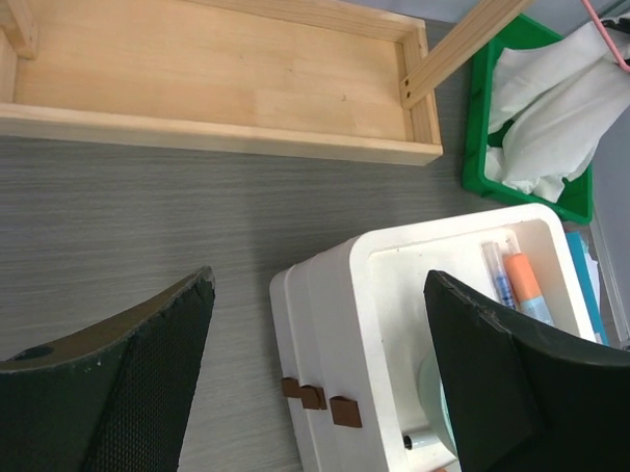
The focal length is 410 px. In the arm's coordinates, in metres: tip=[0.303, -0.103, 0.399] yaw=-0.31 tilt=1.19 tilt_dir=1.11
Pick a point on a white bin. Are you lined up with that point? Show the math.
White bin: pixel (355, 339)
Where the gripper would land if lowered straight down: (214, 322)
Offset right in the image ≈ 0.080 m
Offset up in the image ≈ -0.022 m
Image right, in the arm's axes = (cos(yaw), sin(yaw)) = (cos(-0.31), sin(-0.31)) = (0.952, -0.305)
Image up, in the arm's axes = (-sin(yaw), cos(yaw)) = (0.305, 0.952)
Move = offset right × image right + offset up × image up = 0.080 × (0.952, -0.305) + (-0.022) × (0.305, 0.952) = (0.069, -0.045) m
New position = tip + move = (0.303, -0.103) + (0.069, -0.045) = (0.372, -0.148) m
Length of the move = √(0.069² + (-0.045)²) = 0.082 m
Lined up (within 0.02 m)? 0.082 ≥ 0.02, so no
